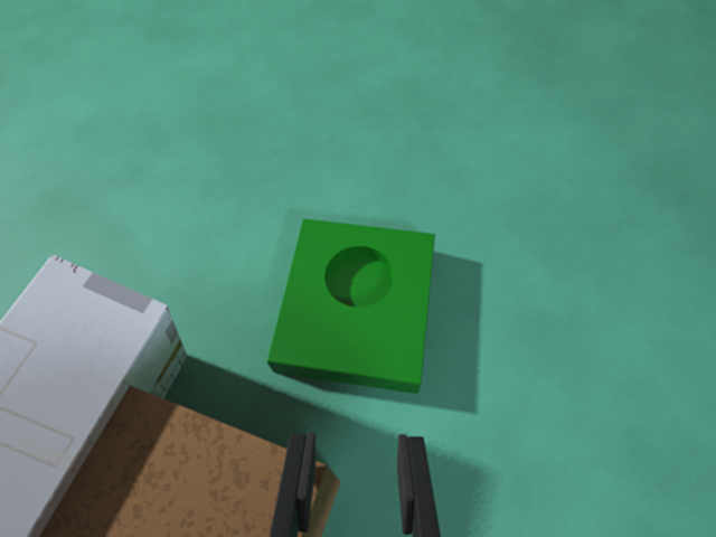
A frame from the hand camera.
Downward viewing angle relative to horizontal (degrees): 62
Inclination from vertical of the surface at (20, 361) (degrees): 73
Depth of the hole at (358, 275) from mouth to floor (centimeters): 0.8
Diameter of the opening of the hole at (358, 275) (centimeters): 3.0
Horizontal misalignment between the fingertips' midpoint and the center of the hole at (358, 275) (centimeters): 7.8
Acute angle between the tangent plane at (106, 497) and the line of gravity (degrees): 90
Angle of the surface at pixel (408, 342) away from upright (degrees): 90
